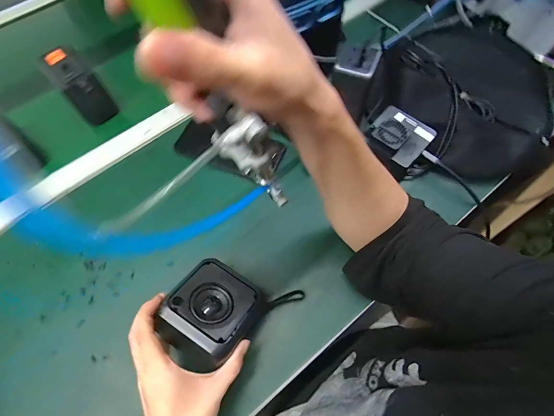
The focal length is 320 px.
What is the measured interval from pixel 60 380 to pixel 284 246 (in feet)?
0.995

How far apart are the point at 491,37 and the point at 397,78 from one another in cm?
27.3

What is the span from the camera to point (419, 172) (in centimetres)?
47.7

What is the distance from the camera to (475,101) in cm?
49.5

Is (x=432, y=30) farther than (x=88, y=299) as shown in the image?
Yes

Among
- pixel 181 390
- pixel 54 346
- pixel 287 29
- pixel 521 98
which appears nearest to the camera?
pixel 287 29

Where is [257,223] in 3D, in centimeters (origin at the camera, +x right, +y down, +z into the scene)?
(-2.5, 2.0, 40.3)

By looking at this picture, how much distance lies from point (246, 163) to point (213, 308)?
172 mm

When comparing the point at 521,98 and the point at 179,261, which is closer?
the point at 179,261

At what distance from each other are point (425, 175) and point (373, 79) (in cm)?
16.3

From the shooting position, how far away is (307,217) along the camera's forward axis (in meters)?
0.388

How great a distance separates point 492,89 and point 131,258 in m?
0.645

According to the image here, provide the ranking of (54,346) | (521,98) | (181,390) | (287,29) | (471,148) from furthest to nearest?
1. (521,98)
2. (471,148)
3. (54,346)
4. (181,390)
5. (287,29)

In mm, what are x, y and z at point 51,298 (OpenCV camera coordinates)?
(-290, 117, 406)

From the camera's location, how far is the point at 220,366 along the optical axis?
30.2 centimetres

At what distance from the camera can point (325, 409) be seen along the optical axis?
0.408 m

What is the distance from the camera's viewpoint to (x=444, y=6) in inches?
25.06

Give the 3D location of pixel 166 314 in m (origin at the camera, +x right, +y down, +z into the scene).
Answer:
(-0.108, 0.104, 0.307)

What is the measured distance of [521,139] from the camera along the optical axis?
1.576ft

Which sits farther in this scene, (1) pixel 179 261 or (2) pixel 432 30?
(2) pixel 432 30

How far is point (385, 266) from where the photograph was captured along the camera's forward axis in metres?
0.338

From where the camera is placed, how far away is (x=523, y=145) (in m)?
0.474

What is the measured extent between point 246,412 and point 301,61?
1.305 feet
